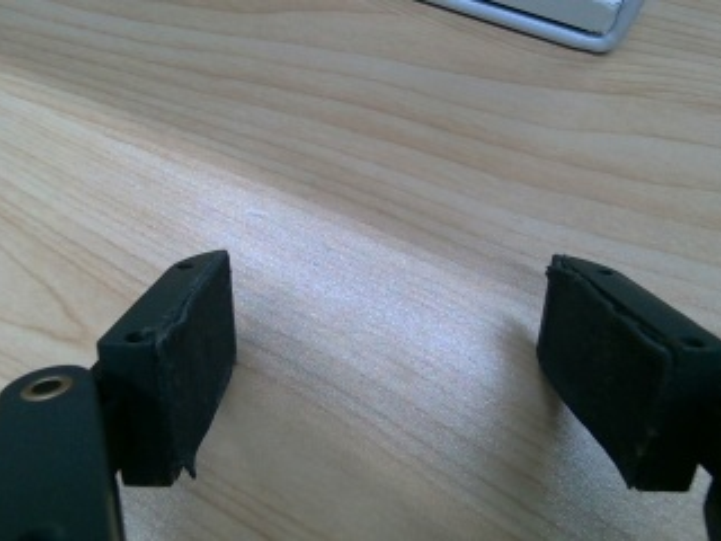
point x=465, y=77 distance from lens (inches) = 6
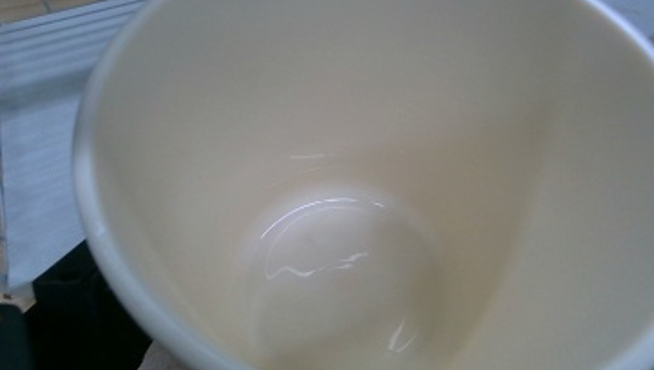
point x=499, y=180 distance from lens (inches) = 4
